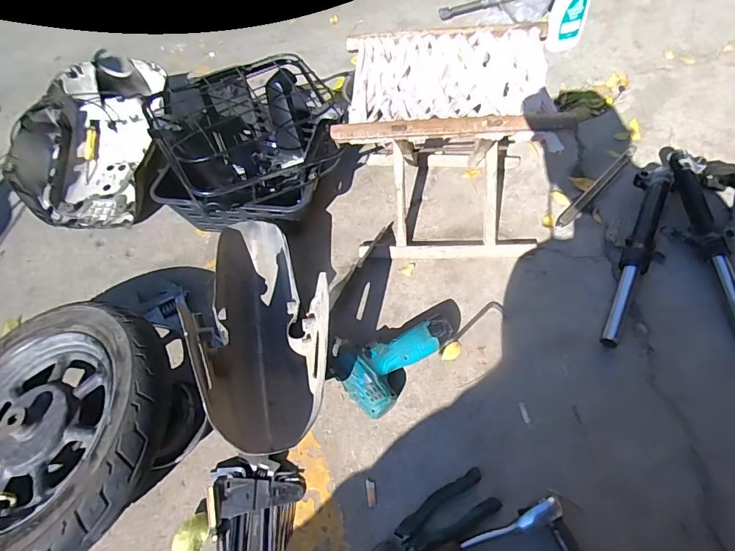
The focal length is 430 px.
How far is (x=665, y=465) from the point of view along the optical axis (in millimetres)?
535

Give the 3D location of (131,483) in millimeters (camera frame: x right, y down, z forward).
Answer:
(-271, 238, 498)

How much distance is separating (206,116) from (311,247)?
1.029 ft

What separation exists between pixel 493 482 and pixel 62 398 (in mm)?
563

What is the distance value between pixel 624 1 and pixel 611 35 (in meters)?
0.137

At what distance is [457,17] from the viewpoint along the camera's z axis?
1040 millimetres

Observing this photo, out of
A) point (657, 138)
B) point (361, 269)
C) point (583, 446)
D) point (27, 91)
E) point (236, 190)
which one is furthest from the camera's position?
point (27, 91)

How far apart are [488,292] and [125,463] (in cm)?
54.5

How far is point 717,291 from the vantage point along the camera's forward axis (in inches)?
24.81

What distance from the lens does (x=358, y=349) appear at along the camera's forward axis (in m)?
0.636

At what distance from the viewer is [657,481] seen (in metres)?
0.528

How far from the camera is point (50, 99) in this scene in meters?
0.792

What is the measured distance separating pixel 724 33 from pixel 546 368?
0.881m

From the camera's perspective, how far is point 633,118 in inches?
33.02

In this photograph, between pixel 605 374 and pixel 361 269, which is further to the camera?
pixel 361 269

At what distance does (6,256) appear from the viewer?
0.741 meters

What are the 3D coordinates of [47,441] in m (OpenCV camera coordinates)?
(-0.393, 0.204, 0.532)

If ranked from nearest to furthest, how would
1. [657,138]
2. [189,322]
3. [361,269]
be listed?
[189,322] < [361,269] < [657,138]

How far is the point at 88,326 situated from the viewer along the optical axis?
597mm

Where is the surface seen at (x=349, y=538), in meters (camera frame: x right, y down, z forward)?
(-0.022, 0.325, 0.536)

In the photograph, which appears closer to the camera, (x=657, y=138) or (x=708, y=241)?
(x=708, y=241)

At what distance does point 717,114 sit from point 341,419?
0.886m

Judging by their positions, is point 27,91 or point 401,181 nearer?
point 401,181
